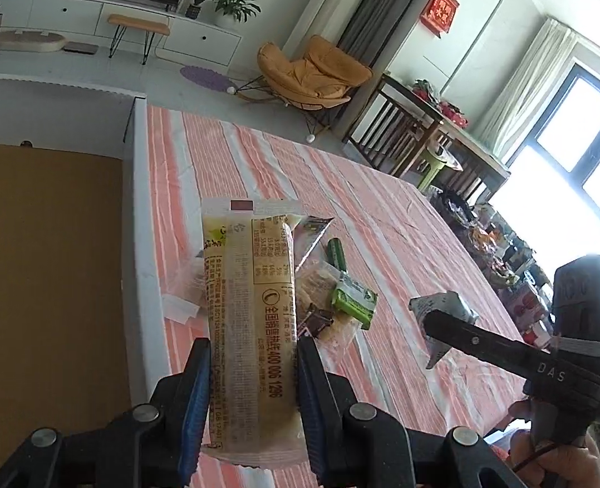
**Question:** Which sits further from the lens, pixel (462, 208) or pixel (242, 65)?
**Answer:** Pixel (242, 65) is the farther one.

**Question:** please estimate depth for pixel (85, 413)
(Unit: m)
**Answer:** It's 0.20 metres away.

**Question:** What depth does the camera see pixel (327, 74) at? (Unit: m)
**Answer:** Depth: 2.38 metres.

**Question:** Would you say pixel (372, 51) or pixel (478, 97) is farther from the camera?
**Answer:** Pixel (478, 97), by depth.

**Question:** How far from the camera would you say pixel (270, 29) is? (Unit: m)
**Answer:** Roughly 2.57 metres.

